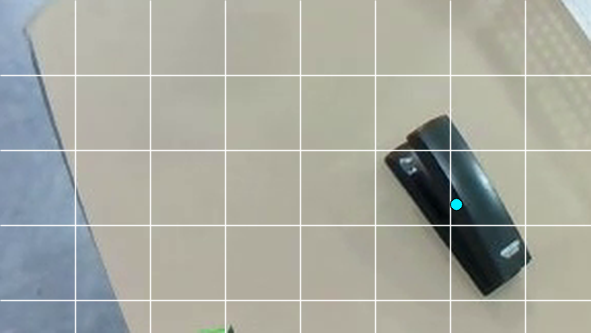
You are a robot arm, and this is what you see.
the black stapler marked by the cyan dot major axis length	11 cm.
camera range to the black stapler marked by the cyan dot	47 cm.
